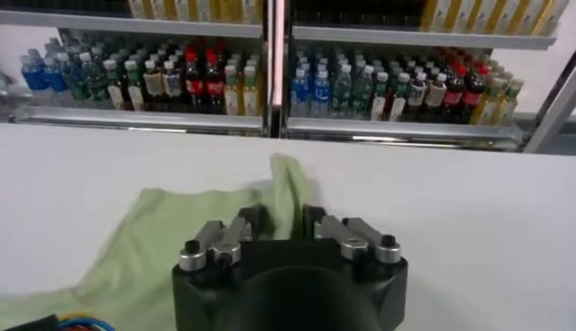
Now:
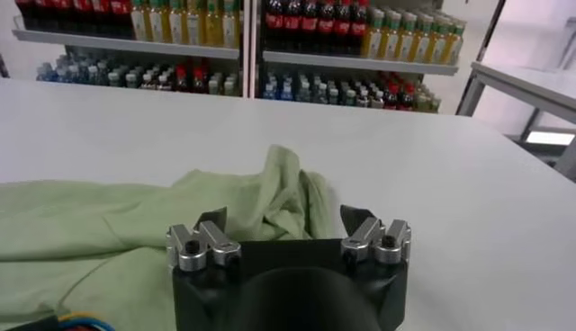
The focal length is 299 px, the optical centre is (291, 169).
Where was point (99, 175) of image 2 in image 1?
out of view
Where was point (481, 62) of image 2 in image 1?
out of view
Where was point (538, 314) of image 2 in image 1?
out of view
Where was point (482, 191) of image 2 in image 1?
out of view
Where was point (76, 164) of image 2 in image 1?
out of view
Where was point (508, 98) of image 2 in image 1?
out of view
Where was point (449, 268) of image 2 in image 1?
out of view
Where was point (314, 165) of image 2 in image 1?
out of view
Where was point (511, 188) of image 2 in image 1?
out of view
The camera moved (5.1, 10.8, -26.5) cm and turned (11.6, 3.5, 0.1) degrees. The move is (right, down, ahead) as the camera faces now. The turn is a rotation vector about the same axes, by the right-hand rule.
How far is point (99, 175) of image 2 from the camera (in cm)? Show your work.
Match in image 1: out of view, so can't triangulate
Depth ≈ 31.0 cm
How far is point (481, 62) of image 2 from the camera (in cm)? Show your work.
Match in image 1: out of view, so can't triangulate
Depth ≈ 117.2 cm
